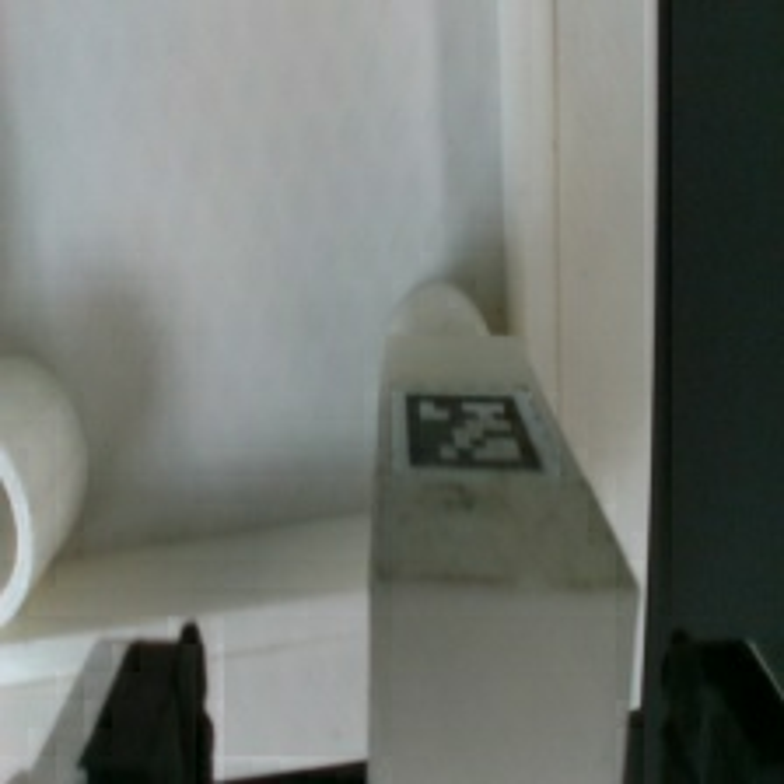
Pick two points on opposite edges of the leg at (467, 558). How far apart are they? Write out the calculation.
Real span ≈ 3.1 cm
Edge pixels: (376, 558), (624, 558)
Span in the image = 624 - 376 = 248 px
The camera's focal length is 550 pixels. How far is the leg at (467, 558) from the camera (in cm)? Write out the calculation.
Depth = focal length · real span / span in the image = 550 · 3.1 / 248 = 6.9 cm
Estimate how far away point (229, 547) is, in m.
0.156
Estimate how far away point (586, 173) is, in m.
0.121
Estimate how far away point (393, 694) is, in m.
0.068
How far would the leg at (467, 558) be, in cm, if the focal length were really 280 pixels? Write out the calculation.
Depth = focal length · real span / span in the image = 280 · 3.1 / 248 = 3.5 cm
